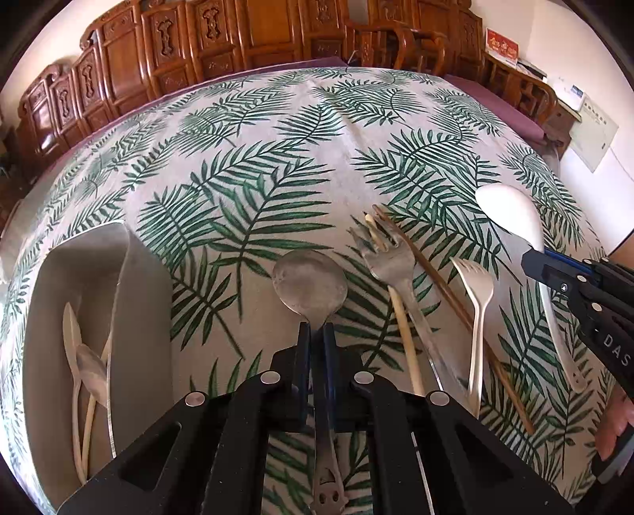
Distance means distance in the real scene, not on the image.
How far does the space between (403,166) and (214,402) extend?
223mm

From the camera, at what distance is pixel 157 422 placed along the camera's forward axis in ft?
0.169

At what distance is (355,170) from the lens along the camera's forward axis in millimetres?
198

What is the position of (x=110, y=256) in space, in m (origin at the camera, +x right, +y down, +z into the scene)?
(-0.147, -0.010, 0.128)

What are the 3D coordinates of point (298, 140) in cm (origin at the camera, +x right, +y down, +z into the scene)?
(-1.8, -13.2, 22.4)

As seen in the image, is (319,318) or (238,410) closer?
(238,410)

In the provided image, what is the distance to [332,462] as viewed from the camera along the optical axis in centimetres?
9.4

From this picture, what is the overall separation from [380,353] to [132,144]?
43.8 centimetres

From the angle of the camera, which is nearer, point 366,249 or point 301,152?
point 366,249

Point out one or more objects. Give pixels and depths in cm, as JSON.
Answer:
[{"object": "metal spoon", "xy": [310, 282], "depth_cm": 14.2}, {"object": "white plastic fork", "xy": [475, 283], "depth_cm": 12.1}, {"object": "metal fork", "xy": [390, 264], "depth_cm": 13.3}, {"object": "pale chopstick", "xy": [404, 333], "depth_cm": 12.7}, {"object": "grey utensil tray", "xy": [142, 301], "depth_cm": 10.6}, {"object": "dark chopstick", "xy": [448, 294], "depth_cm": 13.9}]

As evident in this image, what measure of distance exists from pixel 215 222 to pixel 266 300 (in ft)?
0.258

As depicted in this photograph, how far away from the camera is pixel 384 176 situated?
193 mm

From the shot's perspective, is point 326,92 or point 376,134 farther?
point 326,92

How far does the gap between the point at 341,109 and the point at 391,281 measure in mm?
253

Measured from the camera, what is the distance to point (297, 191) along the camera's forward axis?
0.607 ft

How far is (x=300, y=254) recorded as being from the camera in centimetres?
15.3

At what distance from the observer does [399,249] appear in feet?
0.462

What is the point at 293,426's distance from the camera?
0.066 meters
